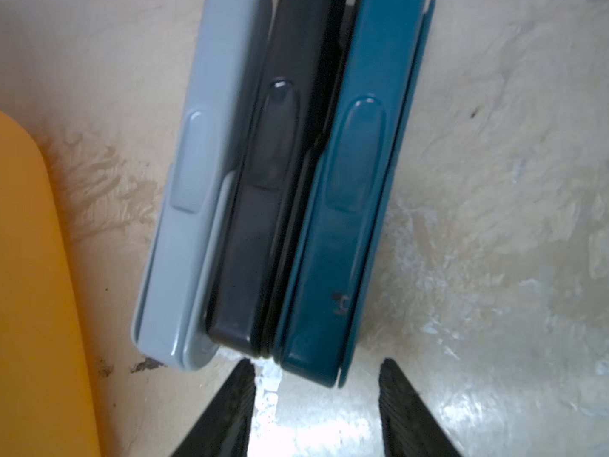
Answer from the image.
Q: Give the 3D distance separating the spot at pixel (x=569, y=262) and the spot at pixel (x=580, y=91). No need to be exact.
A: 0.06 meters
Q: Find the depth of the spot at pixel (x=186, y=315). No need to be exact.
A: 0.11 meters
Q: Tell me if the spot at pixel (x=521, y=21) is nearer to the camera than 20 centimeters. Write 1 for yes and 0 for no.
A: 1
